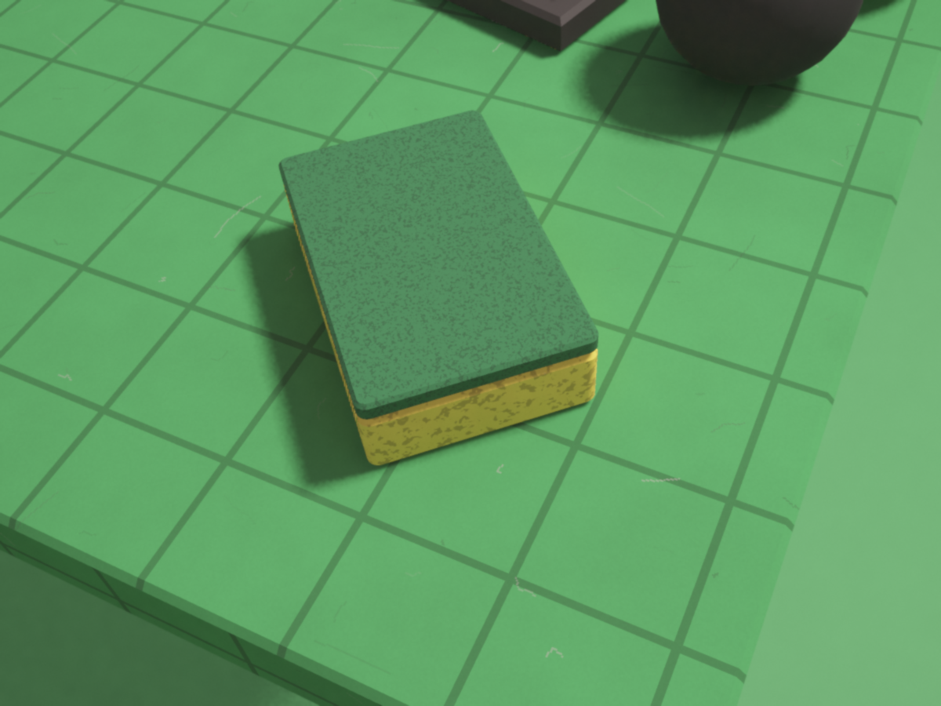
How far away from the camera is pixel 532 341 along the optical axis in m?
0.246

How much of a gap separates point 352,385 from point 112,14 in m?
0.238

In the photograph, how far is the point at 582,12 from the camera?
35.9cm

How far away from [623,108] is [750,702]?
0.943 metres

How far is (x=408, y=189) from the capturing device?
11.14 inches

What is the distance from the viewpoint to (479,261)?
264 millimetres

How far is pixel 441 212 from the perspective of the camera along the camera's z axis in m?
0.276

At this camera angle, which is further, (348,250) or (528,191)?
(528,191)

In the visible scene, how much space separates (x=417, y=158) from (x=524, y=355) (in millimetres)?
79

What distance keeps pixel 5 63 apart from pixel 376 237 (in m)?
0.201

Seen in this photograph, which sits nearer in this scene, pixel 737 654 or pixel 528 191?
pixel 737 654

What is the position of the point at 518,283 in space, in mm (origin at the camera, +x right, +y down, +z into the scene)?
(12, -18, 258)

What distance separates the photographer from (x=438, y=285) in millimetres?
260

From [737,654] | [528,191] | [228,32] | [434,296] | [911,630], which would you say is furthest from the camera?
[911,630]

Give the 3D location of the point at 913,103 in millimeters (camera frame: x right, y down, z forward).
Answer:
(147, -83, 335)

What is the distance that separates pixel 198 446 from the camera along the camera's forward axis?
0.266 meters

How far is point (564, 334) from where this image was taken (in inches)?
9.73

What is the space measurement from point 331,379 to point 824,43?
184 mm

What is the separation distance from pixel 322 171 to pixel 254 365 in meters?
0.059

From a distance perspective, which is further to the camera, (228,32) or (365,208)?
(228,32)

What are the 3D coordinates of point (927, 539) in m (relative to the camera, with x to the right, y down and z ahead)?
(0.556, 0.227, 1.226)

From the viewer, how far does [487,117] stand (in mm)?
344

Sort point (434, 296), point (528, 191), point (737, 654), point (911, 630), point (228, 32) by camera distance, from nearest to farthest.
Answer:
1. point (737, 654)
2. point (434, 296)
3. point (528, 191)
4. point (228, 32)
5. point (911, 630)
